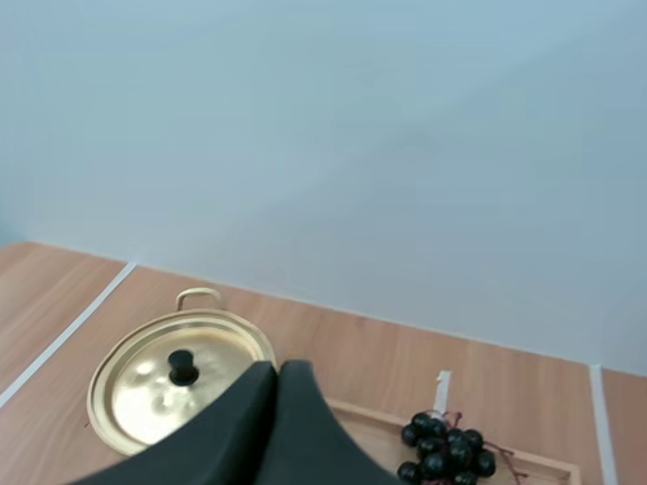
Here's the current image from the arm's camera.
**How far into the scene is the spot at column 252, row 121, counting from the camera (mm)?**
The spot at column 252, row 121 has a depth from the camera of 487 millimeters.

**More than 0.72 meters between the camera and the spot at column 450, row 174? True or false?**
False

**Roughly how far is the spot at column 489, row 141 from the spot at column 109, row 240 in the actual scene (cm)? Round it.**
Between the spot at column 489, row 141 and the spot at column 109, row 240, the distance is 48 centimeters.

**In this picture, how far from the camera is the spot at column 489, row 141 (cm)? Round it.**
The camera is separated from the spot at column 489, row 141 by 44 centimeters.

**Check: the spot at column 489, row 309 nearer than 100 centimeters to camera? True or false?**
True

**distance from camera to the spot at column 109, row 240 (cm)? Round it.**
From where the picture was taken, the spot at column 109, row 240 is about 65 centimeters away.

